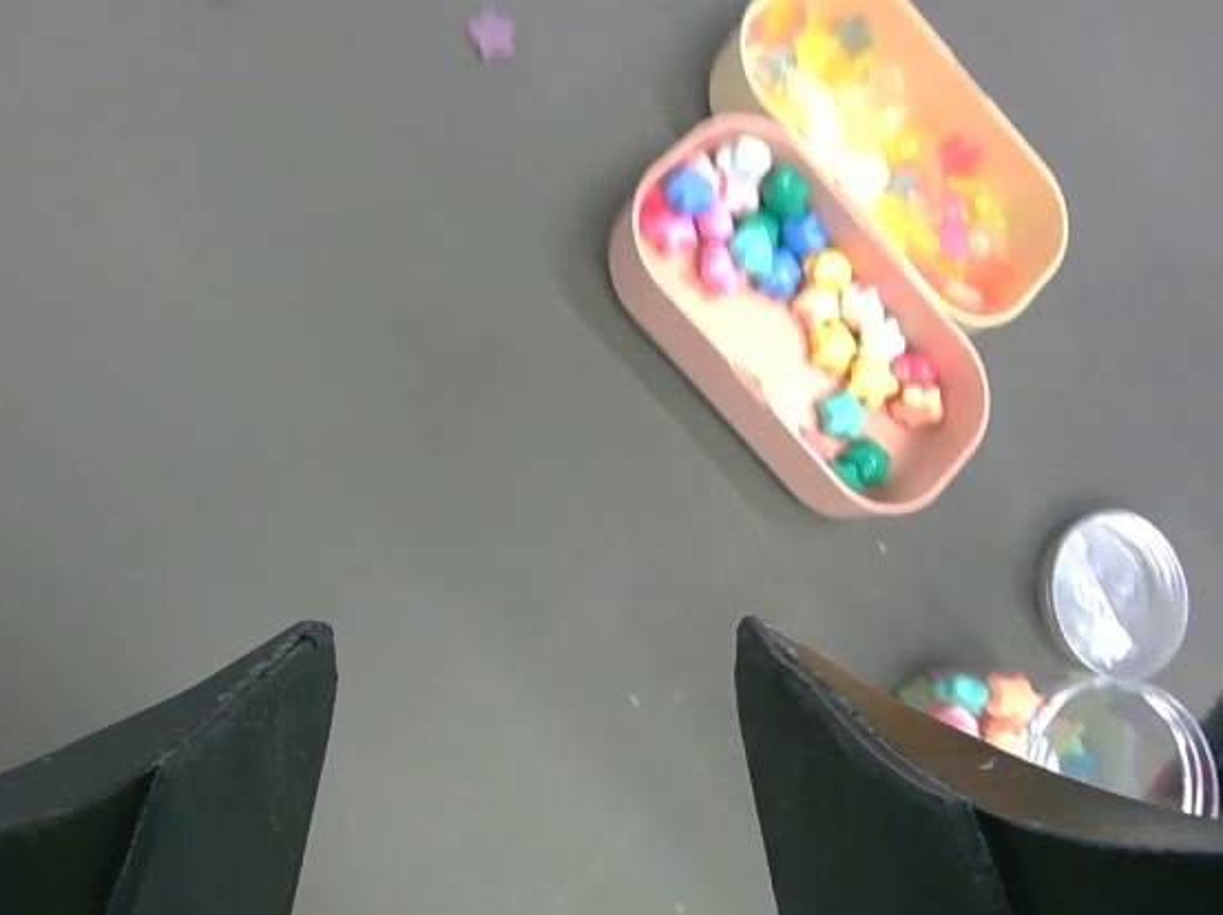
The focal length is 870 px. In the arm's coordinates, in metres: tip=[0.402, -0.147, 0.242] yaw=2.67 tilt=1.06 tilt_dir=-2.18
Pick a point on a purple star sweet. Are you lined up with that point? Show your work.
Purple star sweet: at (494, 32)
Spot straight below the gripper: (419, 666)
Offset right in the picture ≈ 0.028 m
Offset up in the picture ≈ 0.291 m
Picture right, in the arm's axes = (cos(yaw), sin(yaw)) = (cos(2.67), sin(2.67)) = (-0.891, 0.454)
Picture up, in the arm's axes = (-sin(yaw), cos(yaw)) = (-0.454, -0.891)
Move = offset right × picture right + offset up × picture up = 0.028 × (-0.891, 0.454) + 0.291 × (-0.454, -0.891) = (-0.157, -0.247) m
New position = tip + move = (0.402, -0.147) + (-0.157, -0.247) = (0.245, -0.394) m
Length of the move = √((-0.157)² + (-0.247)²) = 0.293 m
Lined up (within 0.02 m)? 0.293 ≥ 0.02, so no
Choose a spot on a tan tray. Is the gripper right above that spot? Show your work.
Tan tray: at (733, 370)
Spot straight below the gripper: (419, 666)
Offset right in the picture ≈ 0.127 m
Offset up in the picture ≈ 0.124 m
Picture right, in the arm's axes = (cos(yaw), sin(yaw)) = (cos(2.67), sin(2.67)) = (-0.891, 0.454)
Picture up, in the arm's axes = (-sin(yaw), cos(yaw)) = (-0.454, -0.891)
Move = offset right × picture right + offset up × picture up = 0.127 × (-0.891, 0.454) + 0.124 × (-0.454, -0.891) = (-0.169, -0.053) m
New position = tip + move = (0.402, -0.147) + (-0.169, -0.053) = (0.233, -0.200) m
Length of the move = √((-0.169)² + (-0.053)²) = 0.177 m
Lined up (within 0.02 m)? 0.177 ≥ 0.02, so no
